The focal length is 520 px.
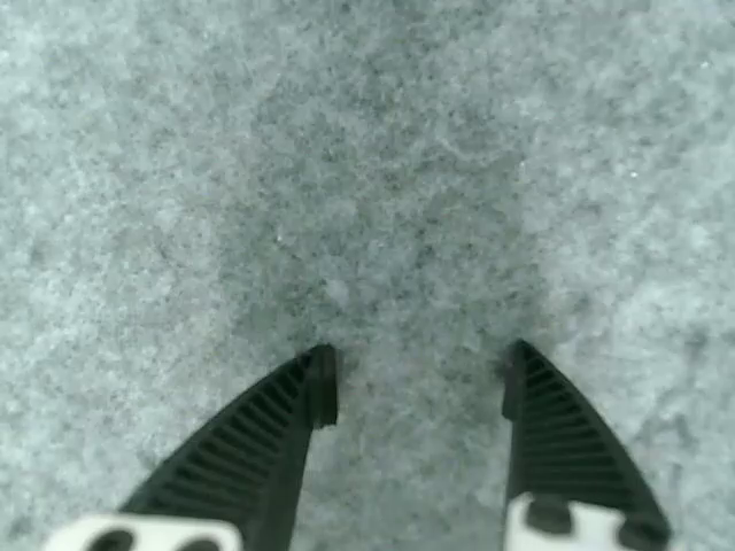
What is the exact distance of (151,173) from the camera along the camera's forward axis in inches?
4.52

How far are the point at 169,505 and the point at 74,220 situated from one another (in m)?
0.069

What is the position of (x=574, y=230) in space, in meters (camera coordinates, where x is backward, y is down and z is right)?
(-0.116, -0.010, 0.046)

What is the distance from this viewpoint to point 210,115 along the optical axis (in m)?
0.112

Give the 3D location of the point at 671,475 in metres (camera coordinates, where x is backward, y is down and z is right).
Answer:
(-0.126, 0.048, 0.074)

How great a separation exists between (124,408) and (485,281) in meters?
0.091

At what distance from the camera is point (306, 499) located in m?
0.128

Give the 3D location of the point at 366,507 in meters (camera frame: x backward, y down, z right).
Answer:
(-0.129, 0.057, 0.000)

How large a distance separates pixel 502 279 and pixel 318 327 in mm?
44

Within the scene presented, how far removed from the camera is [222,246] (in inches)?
4.62

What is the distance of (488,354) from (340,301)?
0.120 feet

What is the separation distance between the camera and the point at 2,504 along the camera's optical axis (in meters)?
0.130

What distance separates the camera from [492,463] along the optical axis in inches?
4.95

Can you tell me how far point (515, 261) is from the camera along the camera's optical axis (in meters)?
0.117

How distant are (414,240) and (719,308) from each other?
0.234ft

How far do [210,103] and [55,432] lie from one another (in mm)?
87

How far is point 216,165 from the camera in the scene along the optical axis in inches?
4.50

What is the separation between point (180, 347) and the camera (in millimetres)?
122
